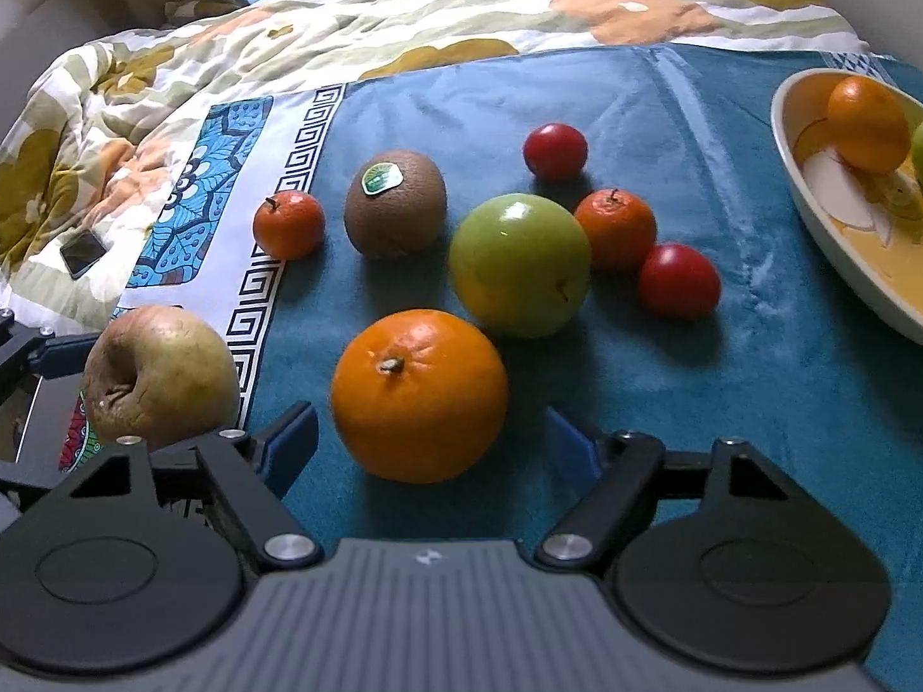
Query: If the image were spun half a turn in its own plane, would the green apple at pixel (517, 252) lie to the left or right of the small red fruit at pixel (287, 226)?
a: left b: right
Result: a
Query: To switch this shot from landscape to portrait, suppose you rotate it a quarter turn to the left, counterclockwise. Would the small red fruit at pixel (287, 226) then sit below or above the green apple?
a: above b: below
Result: b
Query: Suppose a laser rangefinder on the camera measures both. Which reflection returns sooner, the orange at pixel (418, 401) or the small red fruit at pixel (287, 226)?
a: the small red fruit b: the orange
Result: b
